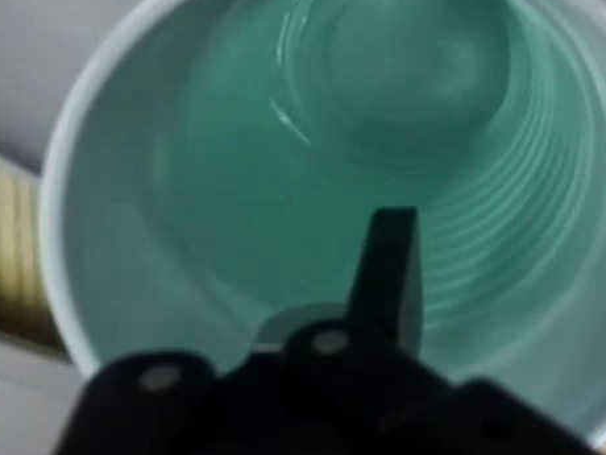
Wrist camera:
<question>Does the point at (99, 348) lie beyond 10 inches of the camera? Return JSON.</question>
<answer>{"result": false}</answer>
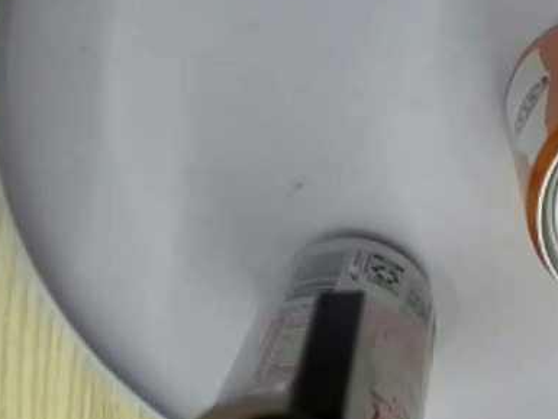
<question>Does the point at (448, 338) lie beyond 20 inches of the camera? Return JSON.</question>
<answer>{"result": false}</answer>
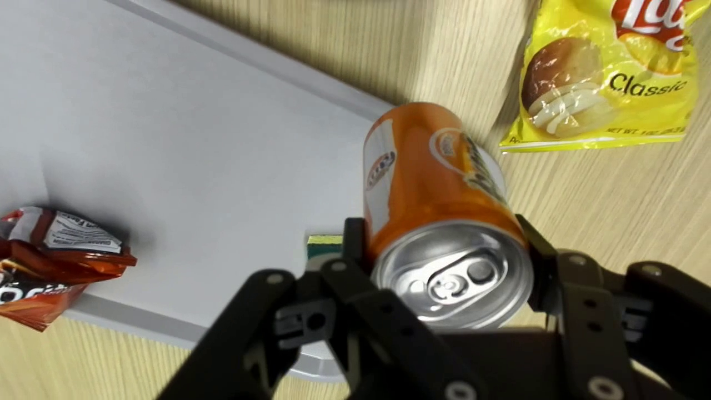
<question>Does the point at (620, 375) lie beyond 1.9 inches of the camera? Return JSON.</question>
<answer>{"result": true}</answer>
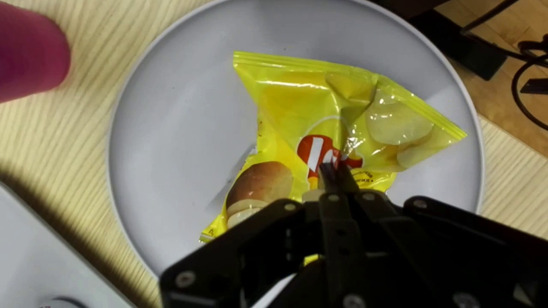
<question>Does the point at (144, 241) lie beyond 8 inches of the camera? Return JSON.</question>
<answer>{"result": true}</answer>
